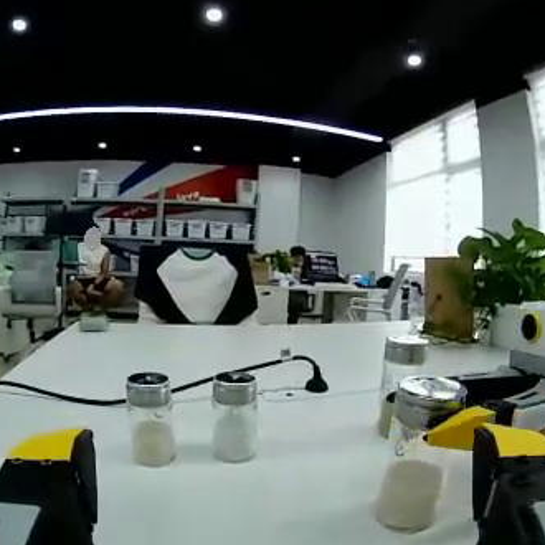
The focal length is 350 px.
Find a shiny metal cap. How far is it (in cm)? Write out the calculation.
Pixel: (233, 387)
Opposite edges: (213, 388), (256, 388)
Span in pixels = 256 - 213 = 43 px
Physical span ≈ 4.1 cm
Distance from the camera = focal length * physical span / span in pixels = 350 * 4.1 / 43 = 33.4 cm
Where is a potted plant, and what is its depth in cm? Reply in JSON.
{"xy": [516, 268], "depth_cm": 77.0}
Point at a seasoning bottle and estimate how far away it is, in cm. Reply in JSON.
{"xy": [149, 395], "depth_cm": 28.7}
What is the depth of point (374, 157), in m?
4.488
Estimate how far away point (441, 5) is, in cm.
169.6
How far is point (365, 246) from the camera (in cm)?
468.8
